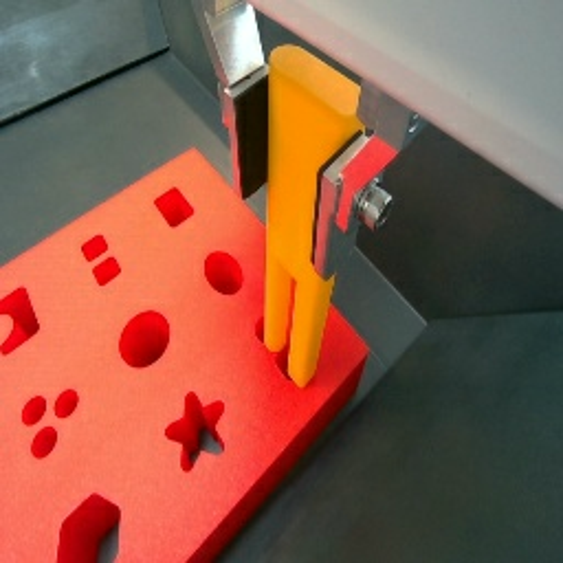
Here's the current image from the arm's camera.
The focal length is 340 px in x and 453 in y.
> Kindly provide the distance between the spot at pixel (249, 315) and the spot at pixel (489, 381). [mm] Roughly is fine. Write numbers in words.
one hundred fifty-seven millimetres
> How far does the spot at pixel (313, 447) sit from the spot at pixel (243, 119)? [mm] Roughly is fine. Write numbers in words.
one hundred eighty-seven millimetres
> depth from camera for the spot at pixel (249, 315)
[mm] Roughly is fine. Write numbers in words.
two hundred fifty-one millimetres
